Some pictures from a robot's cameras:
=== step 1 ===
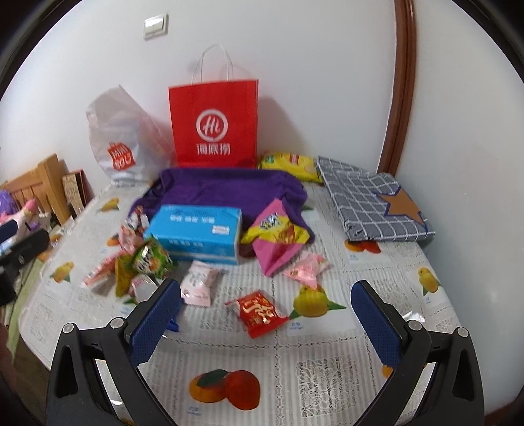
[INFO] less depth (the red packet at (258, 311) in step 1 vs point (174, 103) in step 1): red packet at (258, 311) in step 1
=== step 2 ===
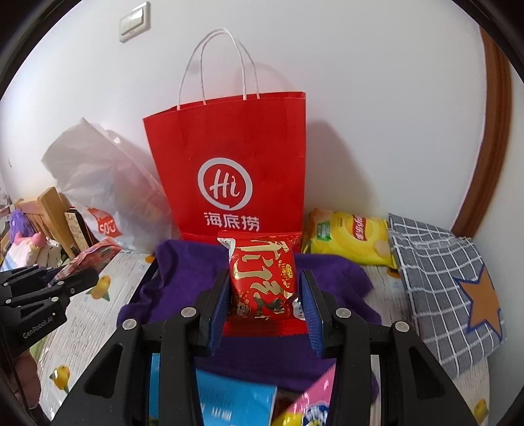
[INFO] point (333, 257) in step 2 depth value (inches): 12.3
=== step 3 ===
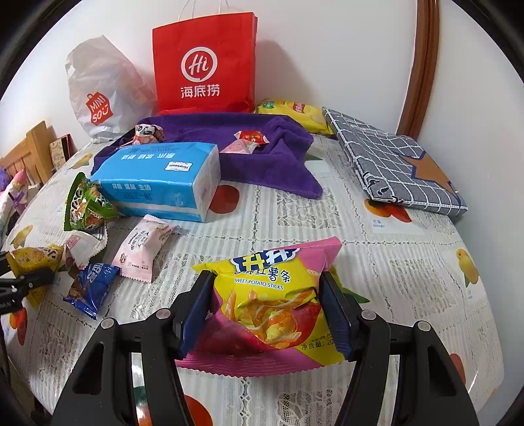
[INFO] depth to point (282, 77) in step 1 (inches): 18.8
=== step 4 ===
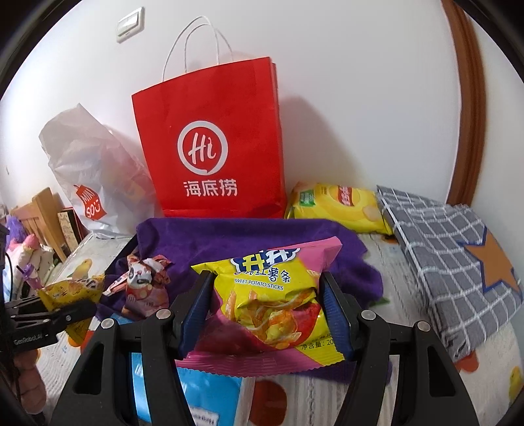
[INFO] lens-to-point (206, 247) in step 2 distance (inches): 13.8
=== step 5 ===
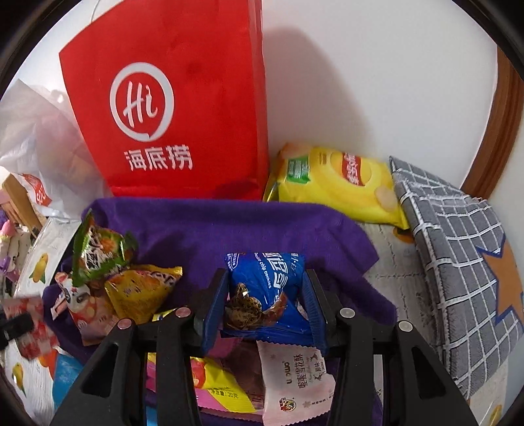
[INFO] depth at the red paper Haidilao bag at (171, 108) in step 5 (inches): 5.5
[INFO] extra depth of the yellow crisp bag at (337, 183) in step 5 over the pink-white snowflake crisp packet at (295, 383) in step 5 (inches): 5.1
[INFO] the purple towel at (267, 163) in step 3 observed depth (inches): 9.6
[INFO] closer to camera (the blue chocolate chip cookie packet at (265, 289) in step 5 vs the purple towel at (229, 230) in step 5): blue chocolate chip cookie packet
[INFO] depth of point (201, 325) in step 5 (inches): 2.7
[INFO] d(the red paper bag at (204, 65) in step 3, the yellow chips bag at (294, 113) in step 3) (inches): 9.0
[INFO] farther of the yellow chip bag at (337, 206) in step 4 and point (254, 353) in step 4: yellow chip bag at (337, 206) in step 4
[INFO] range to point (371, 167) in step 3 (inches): 10.5
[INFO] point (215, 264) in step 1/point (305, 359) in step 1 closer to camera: point (305, 359) in step 1
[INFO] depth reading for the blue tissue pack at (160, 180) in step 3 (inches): 6.7
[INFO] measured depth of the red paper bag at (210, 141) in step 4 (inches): 10.3
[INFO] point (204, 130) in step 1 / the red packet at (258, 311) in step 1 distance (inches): 17.3
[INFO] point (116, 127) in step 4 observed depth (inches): 14.5
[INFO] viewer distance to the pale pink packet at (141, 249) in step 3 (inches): 6.1
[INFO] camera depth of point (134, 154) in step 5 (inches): 7.1
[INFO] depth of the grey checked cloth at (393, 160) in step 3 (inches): 13.0
